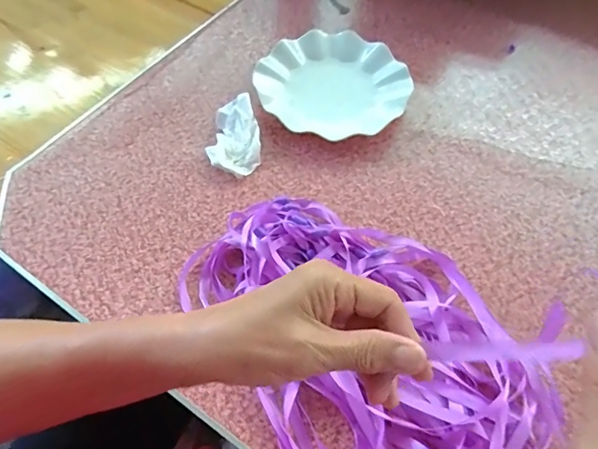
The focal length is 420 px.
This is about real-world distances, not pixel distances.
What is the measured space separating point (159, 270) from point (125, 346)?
0.539 feet

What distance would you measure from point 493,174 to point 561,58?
0.241 meters

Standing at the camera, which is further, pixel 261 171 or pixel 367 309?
pixel 261 171

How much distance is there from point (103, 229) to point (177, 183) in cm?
8.9

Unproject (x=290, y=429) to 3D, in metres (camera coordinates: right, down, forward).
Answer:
(-0.007, 0.166, 0.337)

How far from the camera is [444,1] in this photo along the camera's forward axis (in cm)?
62.8

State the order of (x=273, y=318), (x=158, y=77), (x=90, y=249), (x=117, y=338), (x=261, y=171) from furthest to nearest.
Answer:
(x=158, y=77) > (x=261, y=171) > (x=90, y=249) > (x=117, y=338) > (x=273, y=318)

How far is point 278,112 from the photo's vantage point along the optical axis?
49.6cm

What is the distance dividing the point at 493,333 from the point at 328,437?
166 millimetres

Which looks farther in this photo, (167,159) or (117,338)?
(167,159)

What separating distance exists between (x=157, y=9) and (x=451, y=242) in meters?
0.564

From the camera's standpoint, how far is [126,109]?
1.666 ft

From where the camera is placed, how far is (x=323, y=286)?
22.7 centimetres

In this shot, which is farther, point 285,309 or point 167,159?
point 167,159

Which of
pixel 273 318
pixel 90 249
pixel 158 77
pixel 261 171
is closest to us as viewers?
pixel 273 318

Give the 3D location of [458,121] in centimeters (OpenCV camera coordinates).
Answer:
(19.5, -12.7, 51.2)

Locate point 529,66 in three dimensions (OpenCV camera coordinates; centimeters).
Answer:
(30.9, -21.3, 56.2)

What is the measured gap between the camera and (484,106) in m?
0.527

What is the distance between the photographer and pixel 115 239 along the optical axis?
419mm

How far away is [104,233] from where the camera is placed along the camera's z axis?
42.2 centimetres

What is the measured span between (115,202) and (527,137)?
478mm

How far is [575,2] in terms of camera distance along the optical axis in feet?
2.046

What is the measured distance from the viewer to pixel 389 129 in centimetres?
49.9
